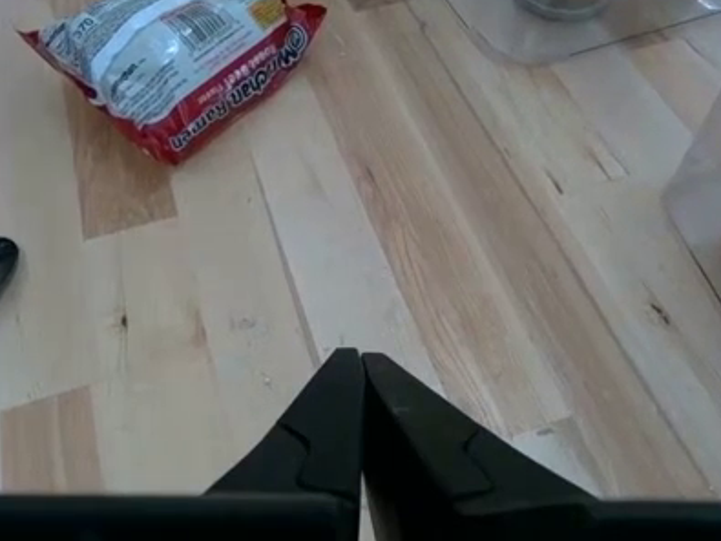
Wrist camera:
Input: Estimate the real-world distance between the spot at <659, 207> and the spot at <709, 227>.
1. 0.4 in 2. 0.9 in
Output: 2
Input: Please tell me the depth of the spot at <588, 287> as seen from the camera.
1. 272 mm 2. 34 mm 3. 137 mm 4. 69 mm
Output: 1
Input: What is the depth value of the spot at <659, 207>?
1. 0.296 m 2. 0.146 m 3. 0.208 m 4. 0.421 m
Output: 1
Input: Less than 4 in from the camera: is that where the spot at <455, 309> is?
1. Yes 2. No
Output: 2
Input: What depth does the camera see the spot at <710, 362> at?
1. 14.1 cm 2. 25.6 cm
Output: 2
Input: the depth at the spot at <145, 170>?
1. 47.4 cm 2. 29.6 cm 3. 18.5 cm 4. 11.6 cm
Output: 2
